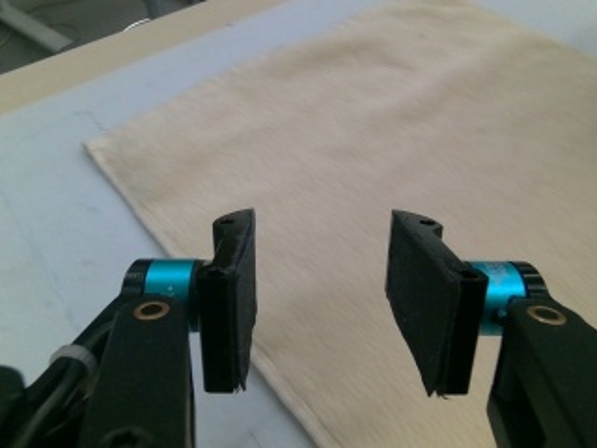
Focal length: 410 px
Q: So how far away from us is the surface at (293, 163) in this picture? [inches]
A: Its depth is about 10.0 in.
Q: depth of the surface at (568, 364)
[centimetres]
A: Roughly 5.9 cm from the viewpoint.
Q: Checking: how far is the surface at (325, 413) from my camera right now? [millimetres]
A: Looks like 172 mm.
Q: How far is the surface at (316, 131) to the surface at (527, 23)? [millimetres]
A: Estimated: 249 mm.
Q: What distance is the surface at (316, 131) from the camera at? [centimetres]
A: About 27.1 cm from the camera.
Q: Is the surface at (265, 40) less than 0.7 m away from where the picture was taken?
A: Yes.
